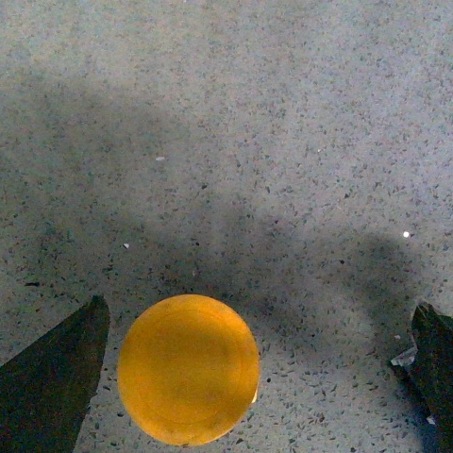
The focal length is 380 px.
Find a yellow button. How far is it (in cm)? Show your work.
Position in the image: (189, 371)
Endpoints: (117, 369), (260, 369)
Span in the image = 260 - 117 = 143 px
Physical span ≈ 3.7 cm
Depth = focal length · physical span / span in the image = 380 · 3.7 / 143 = 9.8 cm
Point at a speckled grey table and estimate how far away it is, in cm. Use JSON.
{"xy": [300, 142], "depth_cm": 22.5}
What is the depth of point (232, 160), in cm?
21.8
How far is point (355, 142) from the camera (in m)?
0.23
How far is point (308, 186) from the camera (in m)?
0.21
